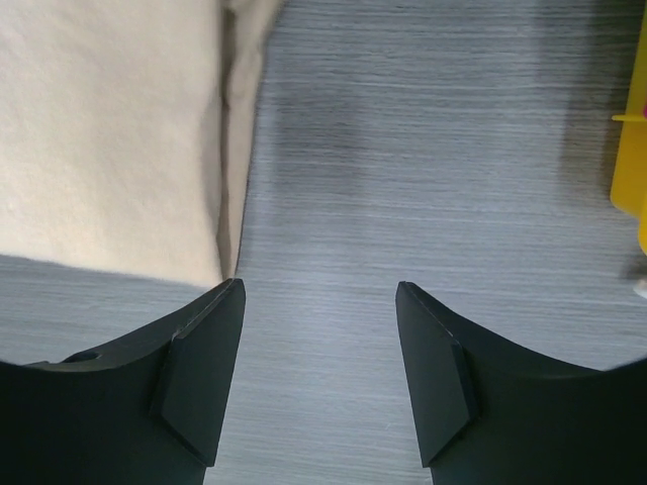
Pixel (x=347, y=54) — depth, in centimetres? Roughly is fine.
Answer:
I'd estimate 21cm.
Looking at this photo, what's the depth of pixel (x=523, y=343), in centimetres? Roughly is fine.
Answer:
Pixel (x=523, y=343) sits about 25cm away.
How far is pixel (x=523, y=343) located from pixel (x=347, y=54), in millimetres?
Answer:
Just about 206mm.
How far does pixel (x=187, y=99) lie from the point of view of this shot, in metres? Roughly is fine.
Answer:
The camera is 0.22m from pixel (x=187, y=99).
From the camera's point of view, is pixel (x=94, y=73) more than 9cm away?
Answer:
Yes
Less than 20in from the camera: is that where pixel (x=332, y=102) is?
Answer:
Yes
